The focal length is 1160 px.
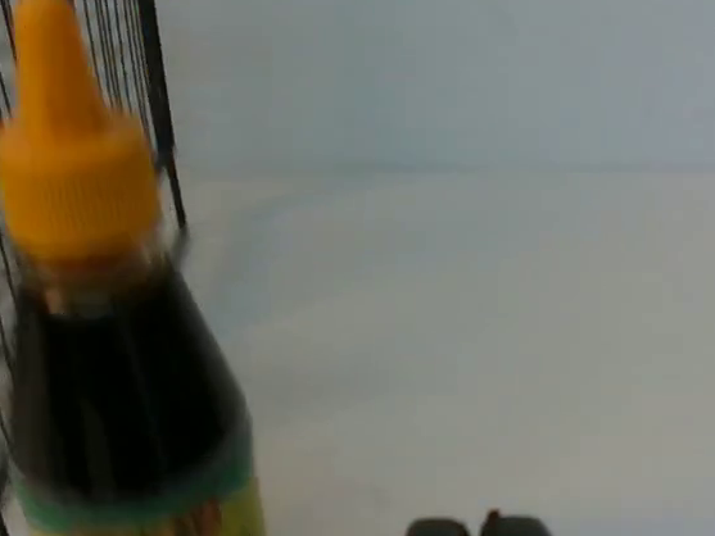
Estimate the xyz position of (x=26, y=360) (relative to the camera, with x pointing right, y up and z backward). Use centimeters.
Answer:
(-7.1, -2.0, -25.8)

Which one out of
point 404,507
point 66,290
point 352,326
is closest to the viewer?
point 66,290

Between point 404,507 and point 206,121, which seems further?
point 206,121

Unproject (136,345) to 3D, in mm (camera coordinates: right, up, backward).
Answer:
(-48, -17, -256)

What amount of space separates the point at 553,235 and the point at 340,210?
106 mm

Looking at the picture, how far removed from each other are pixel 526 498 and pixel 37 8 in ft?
0.779

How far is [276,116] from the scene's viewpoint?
1.900ft

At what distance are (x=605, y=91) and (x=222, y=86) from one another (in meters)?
0.185

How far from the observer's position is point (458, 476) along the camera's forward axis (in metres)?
0.406

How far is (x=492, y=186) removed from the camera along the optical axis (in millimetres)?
586

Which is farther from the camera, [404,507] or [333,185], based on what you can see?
[333,185]

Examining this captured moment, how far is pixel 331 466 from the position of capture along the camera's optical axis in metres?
0.417

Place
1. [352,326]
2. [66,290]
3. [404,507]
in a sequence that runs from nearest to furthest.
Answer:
1. [66,290]
2. [404,507]
3. [352,326]

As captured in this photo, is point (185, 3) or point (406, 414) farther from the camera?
point (185, 3)

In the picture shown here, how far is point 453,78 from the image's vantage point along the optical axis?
562 millimetres

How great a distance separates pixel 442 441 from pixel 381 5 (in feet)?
0.730

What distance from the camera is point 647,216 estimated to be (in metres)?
0.553

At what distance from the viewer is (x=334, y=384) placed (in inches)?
18.06

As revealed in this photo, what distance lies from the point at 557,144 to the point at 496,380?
17.1 cm

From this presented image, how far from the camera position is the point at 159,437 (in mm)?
260

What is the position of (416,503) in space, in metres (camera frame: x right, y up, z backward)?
(0.020, -0.081, -0.397)

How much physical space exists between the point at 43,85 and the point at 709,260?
1.160ft

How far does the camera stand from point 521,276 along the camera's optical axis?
513 mm
